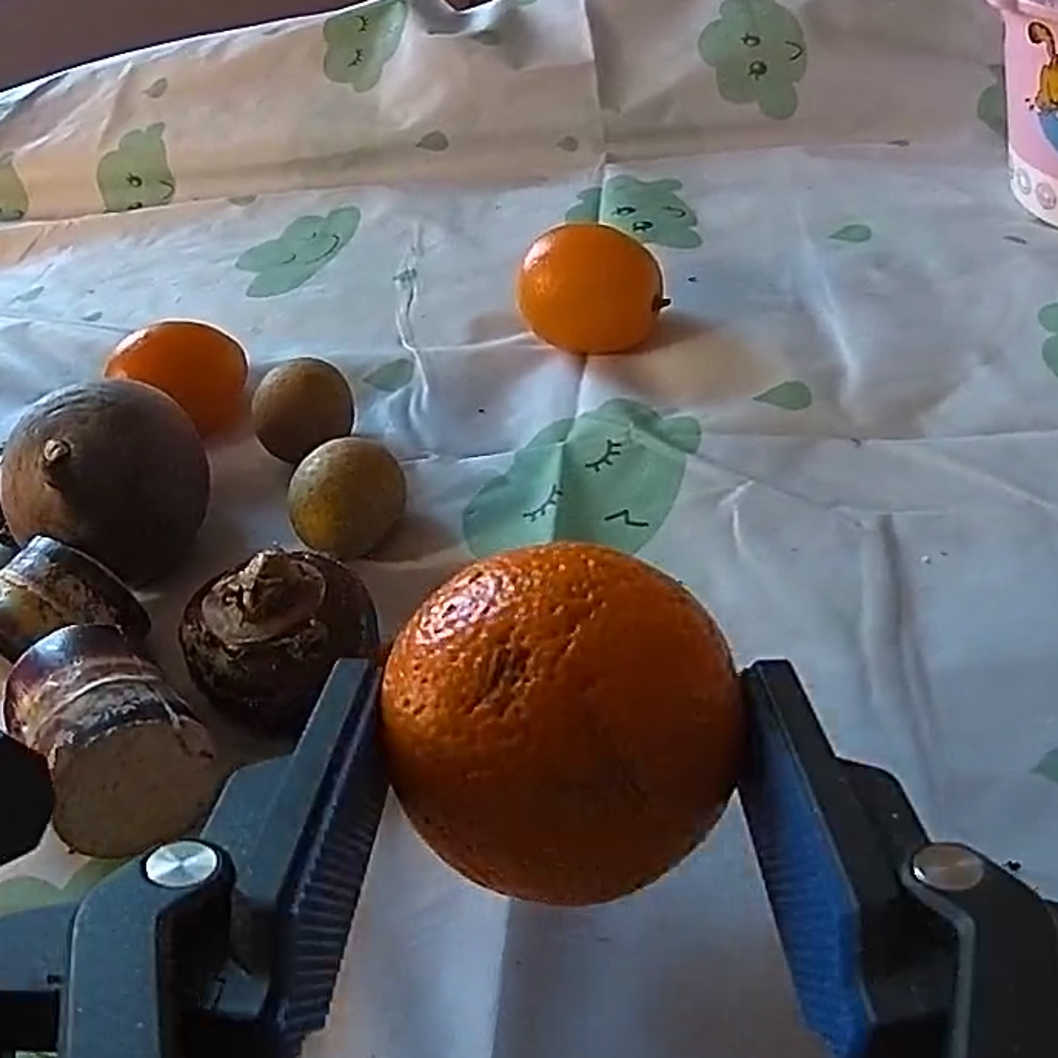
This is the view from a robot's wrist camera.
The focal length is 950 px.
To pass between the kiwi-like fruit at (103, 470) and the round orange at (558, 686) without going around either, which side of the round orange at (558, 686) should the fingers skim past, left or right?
left
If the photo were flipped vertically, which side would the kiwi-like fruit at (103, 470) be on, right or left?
left
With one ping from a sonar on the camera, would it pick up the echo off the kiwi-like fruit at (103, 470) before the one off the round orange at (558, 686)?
no
